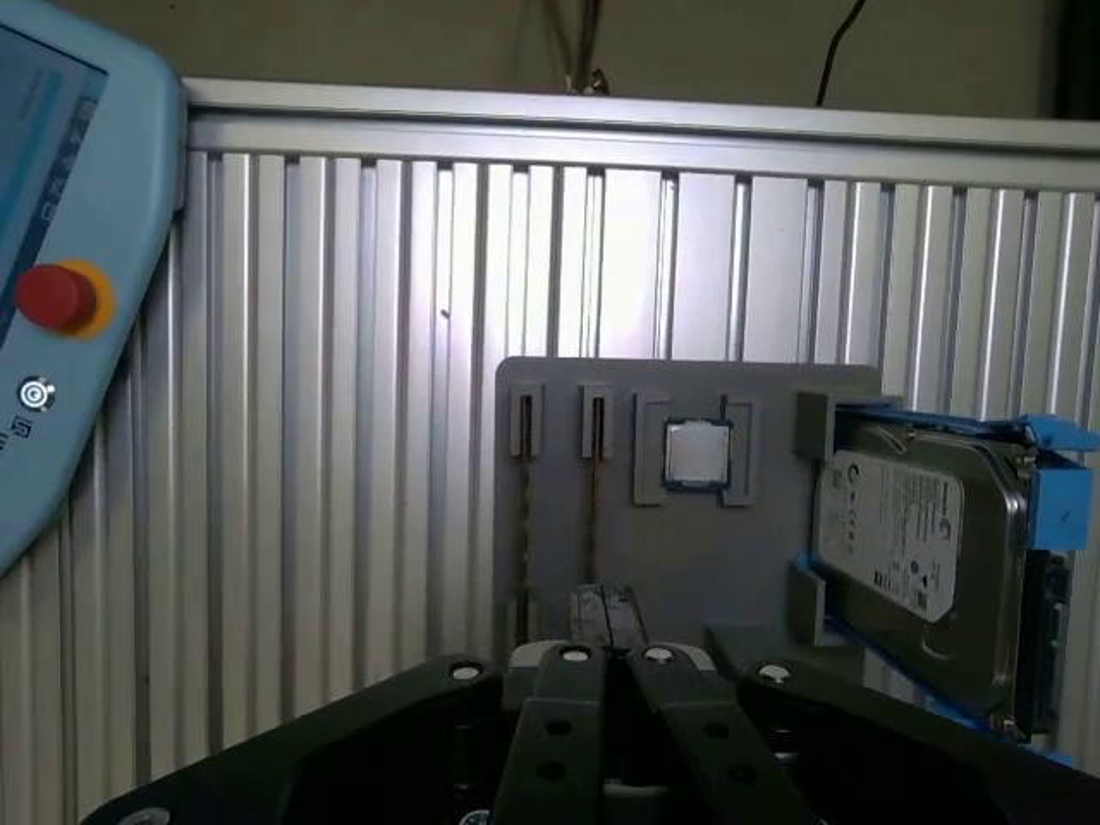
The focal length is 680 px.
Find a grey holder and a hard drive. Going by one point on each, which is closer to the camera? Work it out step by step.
Grey holder: at (688, 387), depth ≈ 35.8 cm
Hard drive: at (910, 540), depth ≈ 27.6 cm
Compare the depths: 27.6 < 35.8
Closer to the camera: hard drive
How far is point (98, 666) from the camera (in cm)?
37.0
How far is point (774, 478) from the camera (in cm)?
36.4
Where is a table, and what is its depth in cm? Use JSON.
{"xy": [342, 430], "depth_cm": 36.5}
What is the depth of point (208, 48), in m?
1.09
